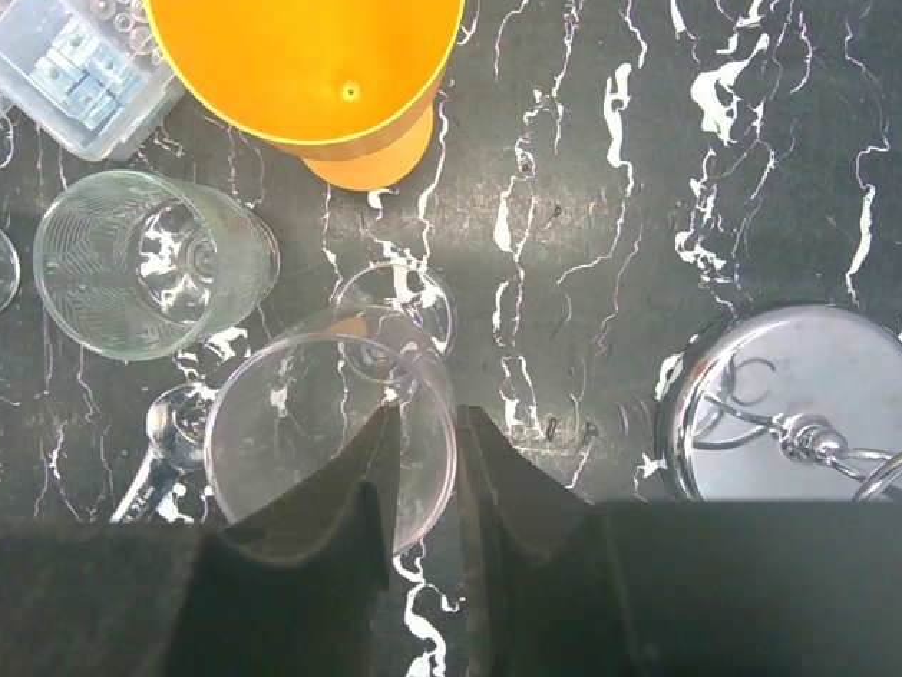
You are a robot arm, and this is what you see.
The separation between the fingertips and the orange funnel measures 169 millimeters.
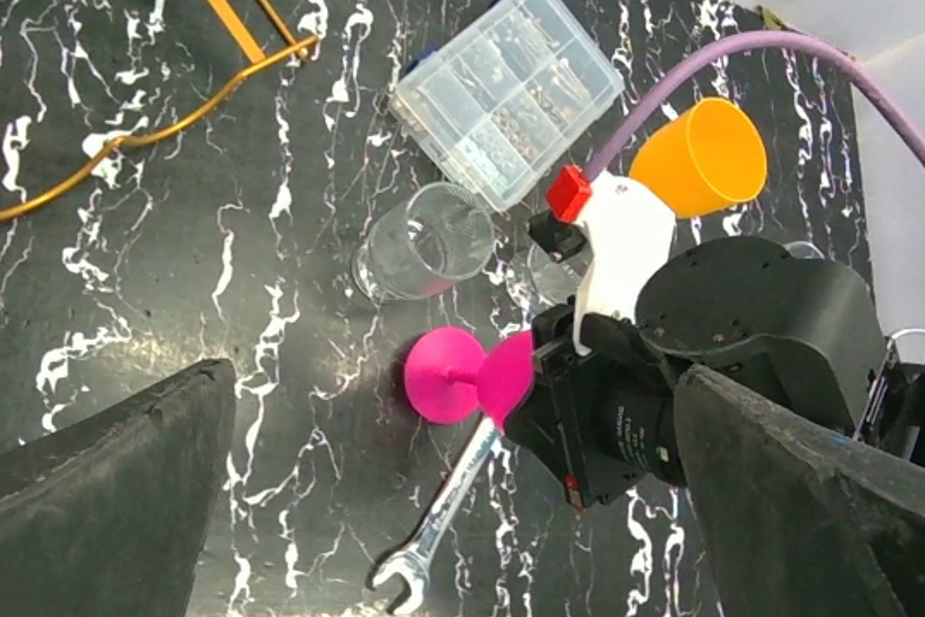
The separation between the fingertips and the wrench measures 442 millimeters.
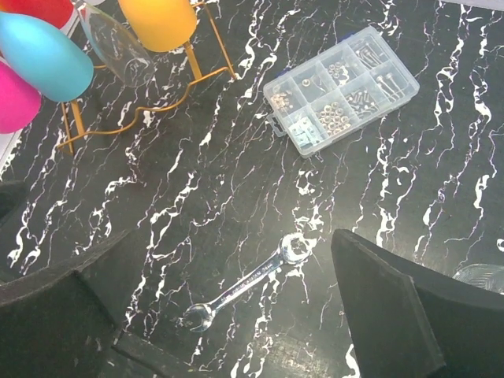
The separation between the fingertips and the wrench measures 385 millimeters.
